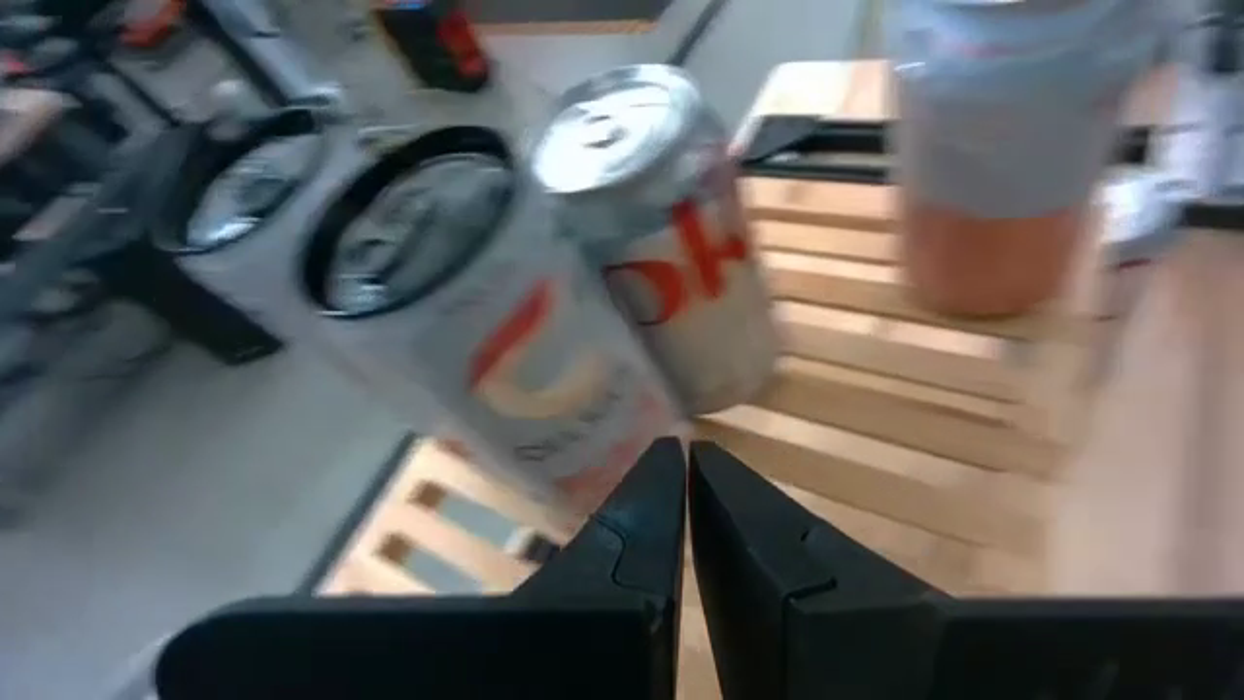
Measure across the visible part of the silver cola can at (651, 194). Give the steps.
Actual span: about 12.7 cm
Endpoints: (592, 80), (755, 394)
Apparent span = sqrt((755 - 592)^2 + (394 - 80)^2) = 354 px
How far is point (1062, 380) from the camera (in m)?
0.22
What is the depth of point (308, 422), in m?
1.91
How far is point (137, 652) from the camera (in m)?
1.64
